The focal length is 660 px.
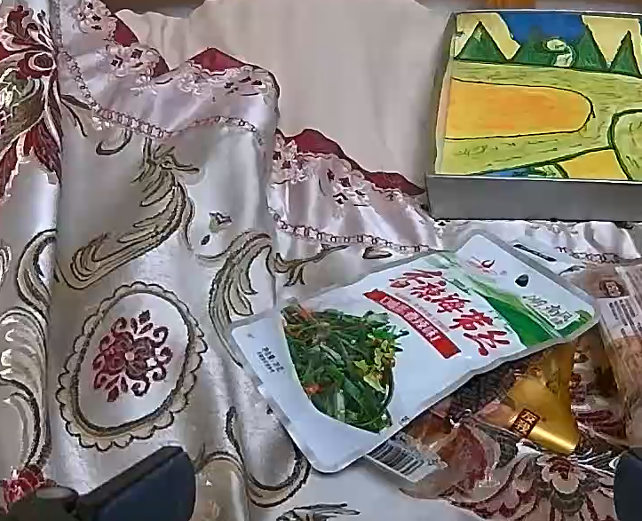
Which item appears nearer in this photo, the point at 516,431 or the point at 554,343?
the point at 516,431

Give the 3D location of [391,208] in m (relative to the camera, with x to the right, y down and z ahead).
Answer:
(0.045, -0.034, 0.422)

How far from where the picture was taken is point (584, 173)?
0.42 meters

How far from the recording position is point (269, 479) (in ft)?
0.80

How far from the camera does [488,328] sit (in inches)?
11.03

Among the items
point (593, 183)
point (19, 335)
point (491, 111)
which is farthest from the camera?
point (491, 111)

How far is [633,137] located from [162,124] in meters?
0.34

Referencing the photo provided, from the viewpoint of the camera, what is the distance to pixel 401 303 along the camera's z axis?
0.30m

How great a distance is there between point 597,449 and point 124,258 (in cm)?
23.0

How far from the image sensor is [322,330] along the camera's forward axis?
29.5 centimetres

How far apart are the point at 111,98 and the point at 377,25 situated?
9.25 inches

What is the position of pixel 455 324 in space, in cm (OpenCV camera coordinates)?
(5.9, 2.8, 28.2)

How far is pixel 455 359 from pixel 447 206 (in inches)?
6.46

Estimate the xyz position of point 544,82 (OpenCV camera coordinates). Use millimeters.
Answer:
(182, -150, 510)

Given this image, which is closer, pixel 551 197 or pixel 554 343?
pixel 554 343

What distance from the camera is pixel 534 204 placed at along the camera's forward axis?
1.283 ft

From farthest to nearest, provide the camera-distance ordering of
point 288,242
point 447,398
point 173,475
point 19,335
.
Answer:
point 288,242
point 447,398
point 19,335
point 173,475

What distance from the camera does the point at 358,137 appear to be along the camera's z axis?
47.4cm

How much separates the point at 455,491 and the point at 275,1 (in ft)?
1.45

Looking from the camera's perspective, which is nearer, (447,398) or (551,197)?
(447,398)

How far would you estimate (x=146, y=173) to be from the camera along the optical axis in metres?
0.39

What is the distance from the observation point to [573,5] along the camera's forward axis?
0.58 meters

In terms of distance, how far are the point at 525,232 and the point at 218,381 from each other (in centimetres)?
22.7
